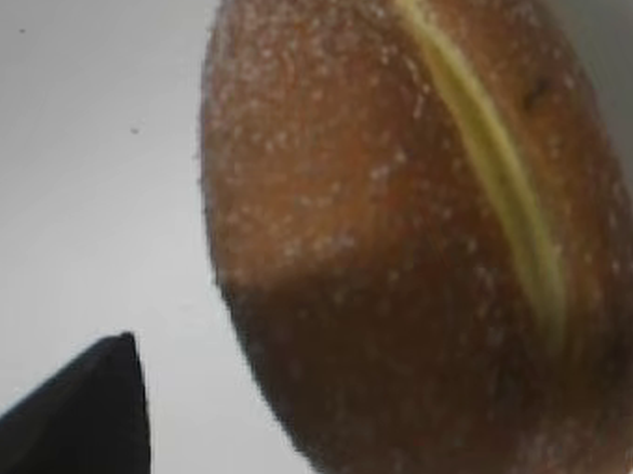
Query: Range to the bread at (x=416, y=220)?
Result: 108 mm
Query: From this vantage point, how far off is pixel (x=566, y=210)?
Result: 110 mm
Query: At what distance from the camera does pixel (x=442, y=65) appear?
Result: 110 mm
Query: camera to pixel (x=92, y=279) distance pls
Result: 205 mm
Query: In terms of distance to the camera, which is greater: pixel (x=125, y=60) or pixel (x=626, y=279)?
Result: Pixel (x=125, y=60)
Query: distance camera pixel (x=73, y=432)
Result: 100 mm
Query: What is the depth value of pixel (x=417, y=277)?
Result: 109 mm
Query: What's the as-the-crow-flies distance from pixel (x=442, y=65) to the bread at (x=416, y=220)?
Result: 19 mm
